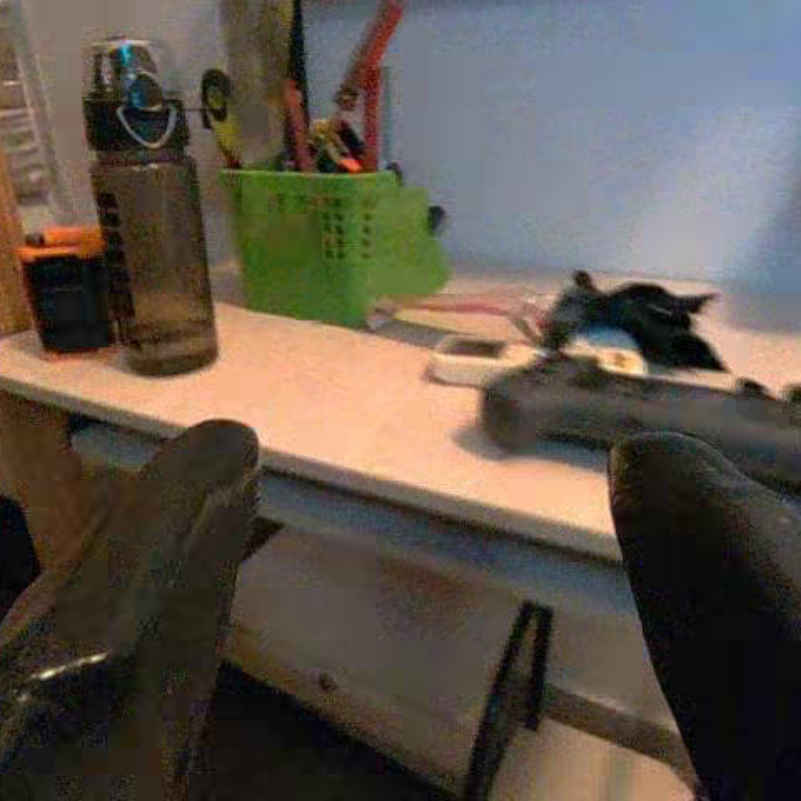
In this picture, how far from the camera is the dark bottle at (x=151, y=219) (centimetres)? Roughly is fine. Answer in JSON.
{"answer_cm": 47}
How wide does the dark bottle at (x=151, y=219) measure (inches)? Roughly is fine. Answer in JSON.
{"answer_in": 3}
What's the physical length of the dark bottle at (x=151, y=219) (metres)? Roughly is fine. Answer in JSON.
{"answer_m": 0.23}
